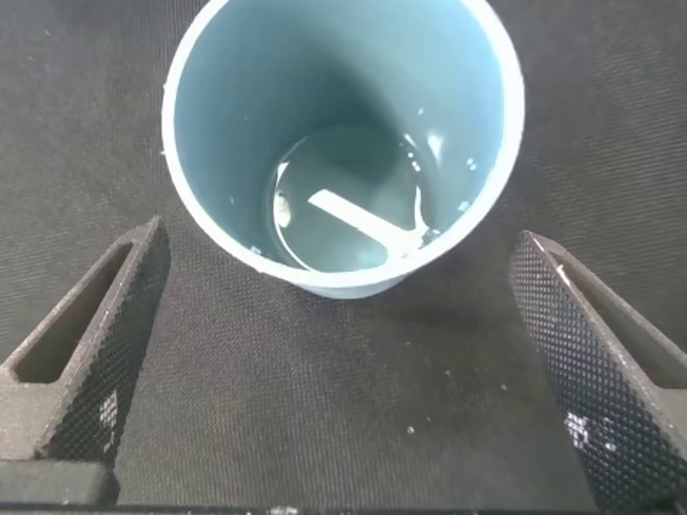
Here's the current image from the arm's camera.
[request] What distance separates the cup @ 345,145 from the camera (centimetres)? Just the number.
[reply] 18.0
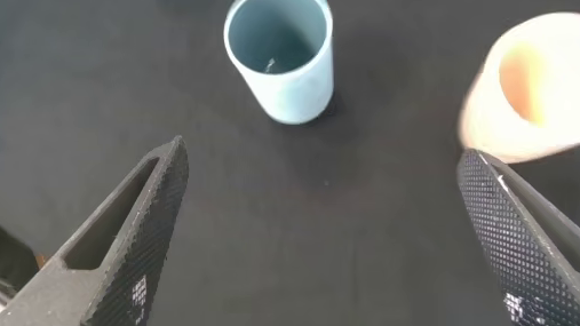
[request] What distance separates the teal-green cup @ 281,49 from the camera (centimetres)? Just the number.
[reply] 32.1
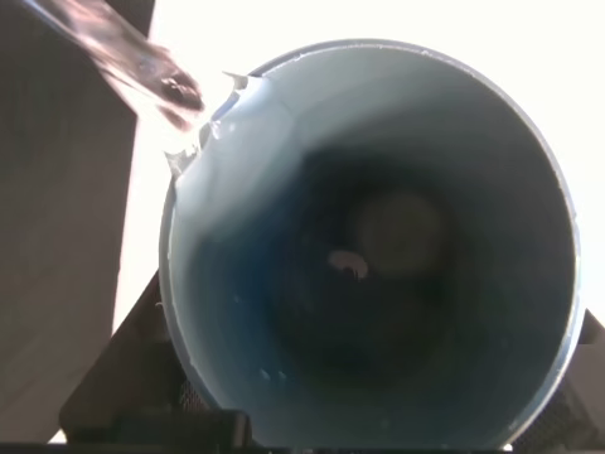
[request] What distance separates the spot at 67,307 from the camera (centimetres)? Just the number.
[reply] 42.3
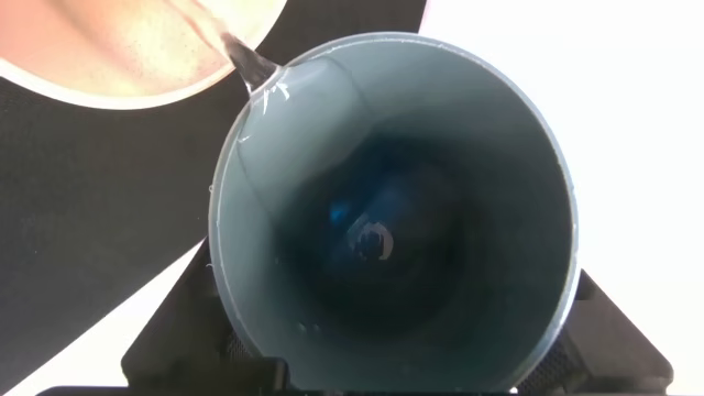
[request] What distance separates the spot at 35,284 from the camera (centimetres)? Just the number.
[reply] 25.0
